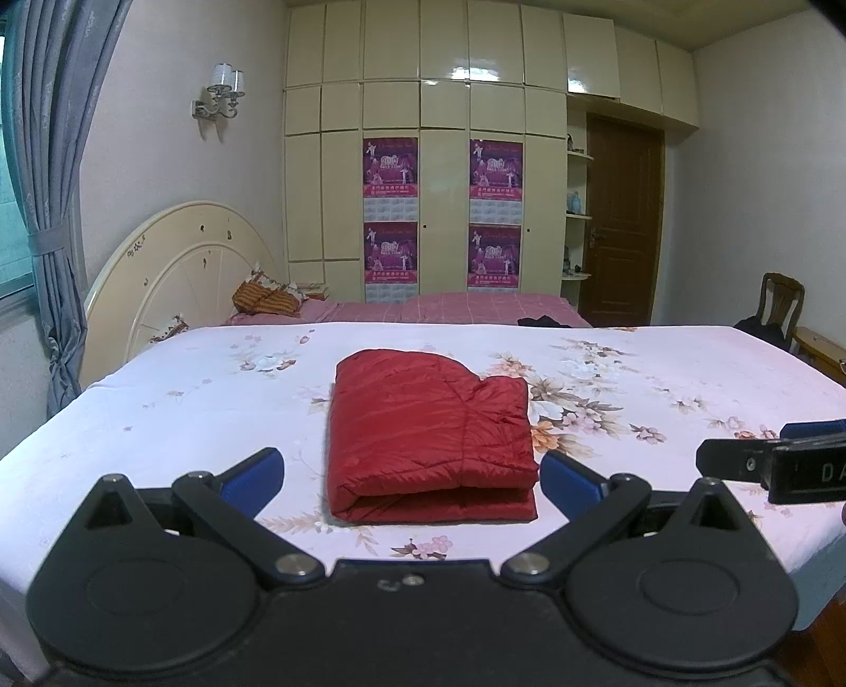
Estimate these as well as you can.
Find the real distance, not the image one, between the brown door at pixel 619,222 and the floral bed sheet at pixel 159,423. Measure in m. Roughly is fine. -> 3.6
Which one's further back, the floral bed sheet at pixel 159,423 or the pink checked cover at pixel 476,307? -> pink checked cover
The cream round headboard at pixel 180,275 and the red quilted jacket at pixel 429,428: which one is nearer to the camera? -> red quilted jacket
